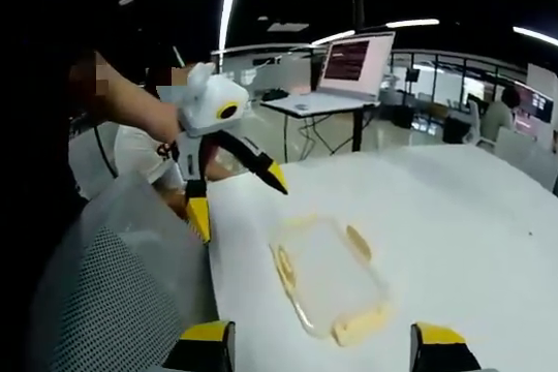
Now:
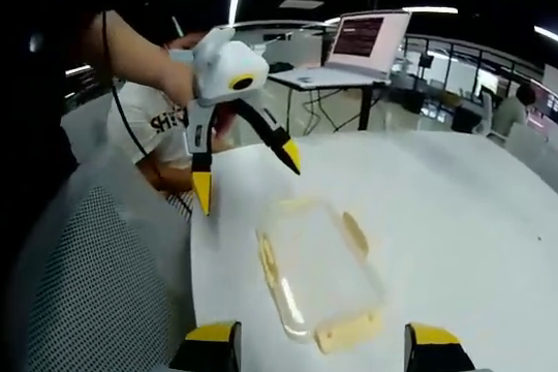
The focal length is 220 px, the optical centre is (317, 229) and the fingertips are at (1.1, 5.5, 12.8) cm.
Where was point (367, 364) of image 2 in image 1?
[379, 352]
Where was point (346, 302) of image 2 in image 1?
[356, 301]
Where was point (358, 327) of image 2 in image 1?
[369, 320]
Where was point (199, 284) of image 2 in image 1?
[221, 293]
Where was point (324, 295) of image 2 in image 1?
[336, 296]
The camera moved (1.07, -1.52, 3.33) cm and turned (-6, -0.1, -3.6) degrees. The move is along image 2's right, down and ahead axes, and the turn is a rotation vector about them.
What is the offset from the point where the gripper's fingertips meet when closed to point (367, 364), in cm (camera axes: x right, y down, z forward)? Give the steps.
Match in image 1: (379, 352)
Lens distortion: too large to triangulate
Depth by eye ≈ 16.4 cm
Right of the camera ≈ 4.4 cm
Down from the camera ≈ 11.9 cm
Offset = (right, down, depth) − fingertips = (4.4, 11.9, 16.4) − (1.1, 5.5, 12.8) = (3.3, 6.4, 3.6) cm
Between the fingers? no
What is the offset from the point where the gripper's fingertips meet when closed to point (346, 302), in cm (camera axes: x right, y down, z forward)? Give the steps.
Match in image 1: (356, 301)
Lens distortion: small
Corrected for the turn = (356, 301) rotated by (6, 0.1, 3.6) degrees = (352, 279)
Disparity in y = 279 − 302 = -23 px
Pixels from centre = 279 − 229 = 50 px
Depth = (focal length × move down − pixels from centre × move ahead) / disparity = (220 × (-1.52) − 50 × 3.33) / (-23) = (-334.4 − 166.5) / (-23) = -500.9 / (-23) = 21.8 cm
Right of the camera ≈ 3.0 cm
Down from the camera ≈ 7.5 cm
Offset = (right, down, depth) − fingertips = (3.0, 7.5, 21.8) − (1.1, 5.5, 12.8) = (1.9, 2.0, 9.0) cm
Between the fingers? no
